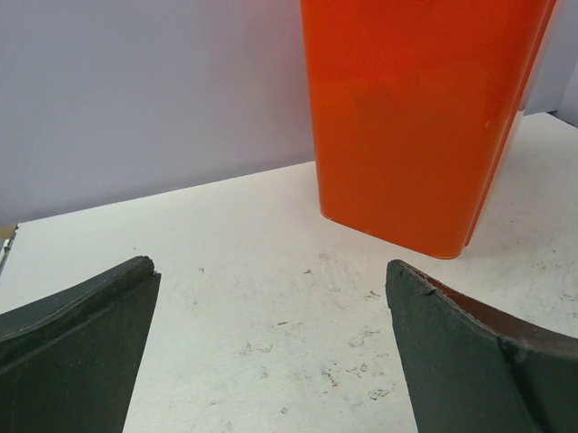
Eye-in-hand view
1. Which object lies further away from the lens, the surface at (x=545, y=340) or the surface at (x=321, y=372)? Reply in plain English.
Of the surface at (x=545, y=340) and the surface at (x=321, y=372), the one farther from the camera is the surface at (x=321, y=372).
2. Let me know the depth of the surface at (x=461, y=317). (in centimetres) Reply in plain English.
The image puts the surface at (x=461, y=317) at a depth of 9 centimeters.
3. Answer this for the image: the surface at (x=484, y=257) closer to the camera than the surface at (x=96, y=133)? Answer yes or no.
yes
